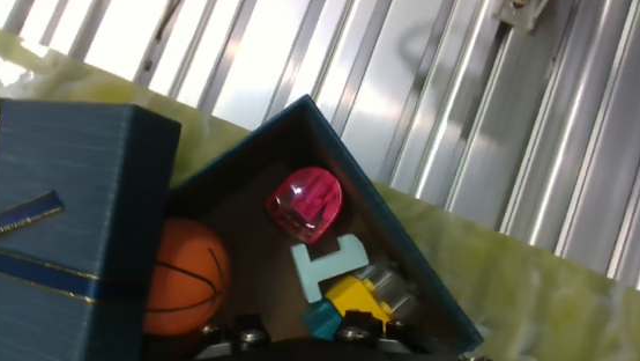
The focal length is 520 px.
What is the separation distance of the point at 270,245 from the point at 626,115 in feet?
0.820

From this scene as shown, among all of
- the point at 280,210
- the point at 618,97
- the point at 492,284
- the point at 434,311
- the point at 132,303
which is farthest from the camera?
the point at 618,97

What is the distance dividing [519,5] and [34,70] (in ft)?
0.984

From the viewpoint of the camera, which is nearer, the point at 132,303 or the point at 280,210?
the point at 132,303

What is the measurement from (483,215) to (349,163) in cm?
12.4

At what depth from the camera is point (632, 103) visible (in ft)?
1.156

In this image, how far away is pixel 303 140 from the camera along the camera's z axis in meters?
0.294

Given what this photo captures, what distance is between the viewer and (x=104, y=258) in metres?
0.207

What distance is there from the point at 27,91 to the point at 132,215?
0.462 ft

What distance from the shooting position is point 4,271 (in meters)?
0.220

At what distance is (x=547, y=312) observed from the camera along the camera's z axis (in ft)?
1.083

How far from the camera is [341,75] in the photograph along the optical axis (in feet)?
1.076

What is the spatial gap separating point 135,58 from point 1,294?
15.5 centimetres

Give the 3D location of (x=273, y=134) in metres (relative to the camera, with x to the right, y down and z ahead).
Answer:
(-0.024, -0.024, 0.268)

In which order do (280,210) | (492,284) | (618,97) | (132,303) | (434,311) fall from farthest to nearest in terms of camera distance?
(618,97) → (492,284) → (280,210) → (434,311) → (132,303)

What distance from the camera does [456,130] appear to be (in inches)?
13.18

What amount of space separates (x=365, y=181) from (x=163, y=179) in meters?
0.093

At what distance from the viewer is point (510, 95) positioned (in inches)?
13.44

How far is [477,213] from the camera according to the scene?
332 mm

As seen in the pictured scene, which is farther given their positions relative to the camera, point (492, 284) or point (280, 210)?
point (492, 284)

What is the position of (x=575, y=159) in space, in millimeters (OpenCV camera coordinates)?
(166, -14, 344)

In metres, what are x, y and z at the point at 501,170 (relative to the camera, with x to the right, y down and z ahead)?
(0.116, -0.006, 0.336)

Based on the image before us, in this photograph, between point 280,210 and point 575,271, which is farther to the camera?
point 575,271
